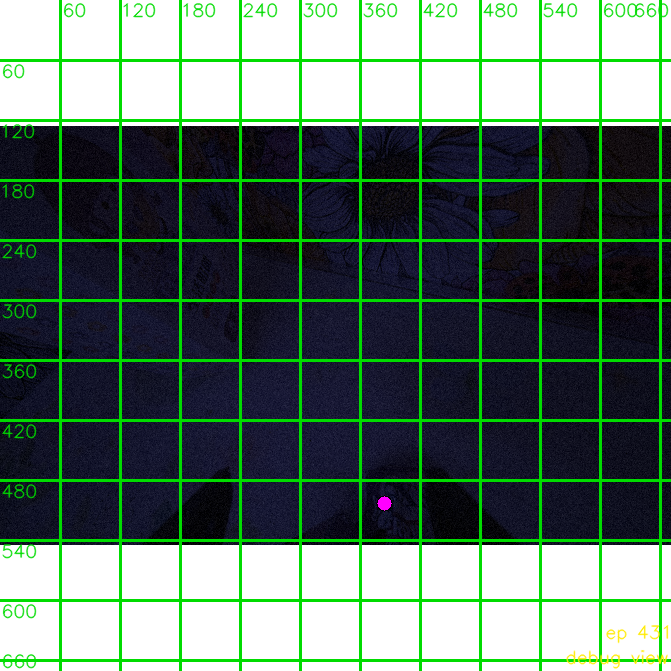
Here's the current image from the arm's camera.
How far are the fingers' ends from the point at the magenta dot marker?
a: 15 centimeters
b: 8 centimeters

a: 15 centimeters

